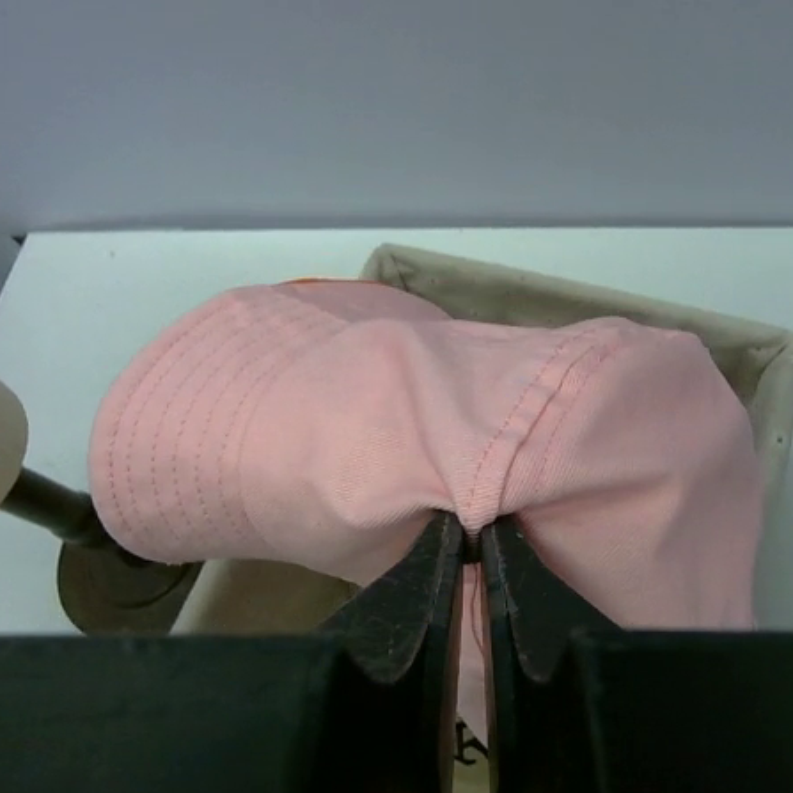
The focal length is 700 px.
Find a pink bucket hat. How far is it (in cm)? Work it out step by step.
Position in the image: (297, 424)
Opposite edges: (106, 399), (761, 490)
Size in pixels = √((761 − 106)² + (490 − 399)²) = 661 px
Physical size ≈ 17.0 cm
Distance = focal length × physical size / size in pixels = 700 × 17.0 / 661 = 18.0 cm
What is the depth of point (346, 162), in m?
0.60
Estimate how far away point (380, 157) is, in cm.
58.6
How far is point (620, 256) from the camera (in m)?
0.60
